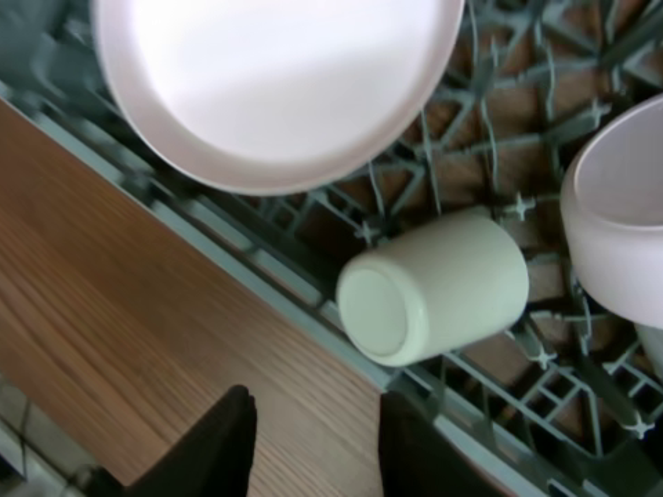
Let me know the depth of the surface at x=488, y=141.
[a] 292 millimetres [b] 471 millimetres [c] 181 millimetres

[a] 292 millimetres

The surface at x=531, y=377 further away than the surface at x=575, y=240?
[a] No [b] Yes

[b] Yes

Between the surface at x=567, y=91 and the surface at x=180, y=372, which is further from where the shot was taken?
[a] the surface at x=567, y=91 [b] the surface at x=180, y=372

[b] the surface at x=180, y=372

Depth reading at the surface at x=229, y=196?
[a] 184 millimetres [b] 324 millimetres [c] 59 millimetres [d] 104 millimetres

[b] 324 millimetres

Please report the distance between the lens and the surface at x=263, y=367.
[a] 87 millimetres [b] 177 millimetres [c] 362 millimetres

[c] 362 millimetres

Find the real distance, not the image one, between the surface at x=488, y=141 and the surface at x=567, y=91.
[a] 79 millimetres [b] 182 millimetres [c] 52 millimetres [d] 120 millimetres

[c] 52 millimetres

